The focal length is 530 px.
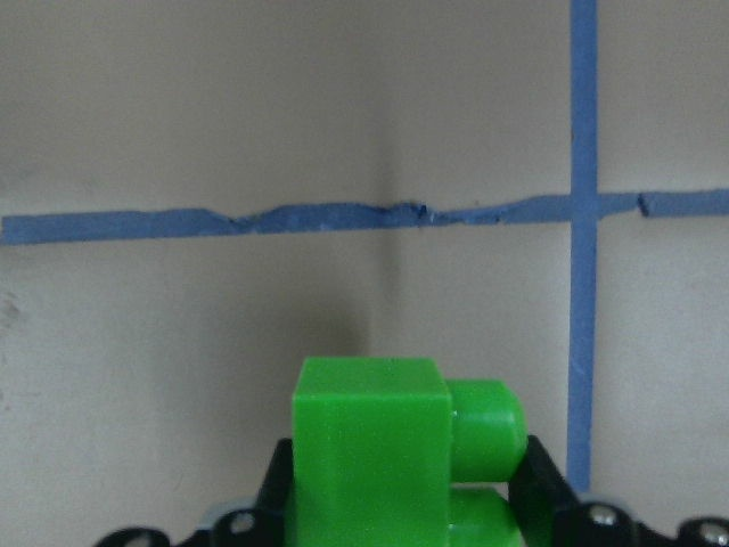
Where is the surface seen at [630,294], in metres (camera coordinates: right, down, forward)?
(0.100, 0.009, 0.202)

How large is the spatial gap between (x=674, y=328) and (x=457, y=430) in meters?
0.119

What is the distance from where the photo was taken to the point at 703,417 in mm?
212

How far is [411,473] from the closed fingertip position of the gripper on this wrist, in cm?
3.1

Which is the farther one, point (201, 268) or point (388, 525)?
point (201, 268)

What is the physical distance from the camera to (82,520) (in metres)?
0.202

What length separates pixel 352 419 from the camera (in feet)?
0.419

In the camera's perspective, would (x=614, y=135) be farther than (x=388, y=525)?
Yes

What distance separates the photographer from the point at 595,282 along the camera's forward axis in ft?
0.659

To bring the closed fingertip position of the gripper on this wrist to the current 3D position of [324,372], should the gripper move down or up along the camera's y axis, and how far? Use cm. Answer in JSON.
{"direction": "up", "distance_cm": 3.2}

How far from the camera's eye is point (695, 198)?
199 mm

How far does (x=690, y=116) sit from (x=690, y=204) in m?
0.032

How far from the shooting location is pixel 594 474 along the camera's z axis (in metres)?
0.212

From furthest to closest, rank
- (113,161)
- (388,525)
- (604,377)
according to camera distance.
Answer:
(604,377)
(113,161)
(388,525)

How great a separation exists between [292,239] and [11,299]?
0.103 meters

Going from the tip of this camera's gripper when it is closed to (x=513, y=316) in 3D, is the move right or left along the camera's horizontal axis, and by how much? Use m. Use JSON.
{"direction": "right", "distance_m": 0.043}

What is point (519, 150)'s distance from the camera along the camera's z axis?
0.630ft

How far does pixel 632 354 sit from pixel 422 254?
0.304 ft

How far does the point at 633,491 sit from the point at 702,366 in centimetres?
5.8

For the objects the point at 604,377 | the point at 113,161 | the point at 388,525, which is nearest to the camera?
the point at 388,525

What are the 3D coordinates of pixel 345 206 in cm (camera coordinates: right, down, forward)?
(-0.9, -2.3, 19.1)

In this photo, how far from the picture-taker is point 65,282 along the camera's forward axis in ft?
0.620

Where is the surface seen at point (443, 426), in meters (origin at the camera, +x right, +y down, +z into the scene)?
(0.018, 0.038, 0.128)

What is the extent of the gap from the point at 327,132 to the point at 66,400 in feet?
0.453

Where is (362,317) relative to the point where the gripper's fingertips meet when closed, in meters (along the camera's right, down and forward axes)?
(-0.014, -0.042, 0.038)

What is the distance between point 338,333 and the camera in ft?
0.648
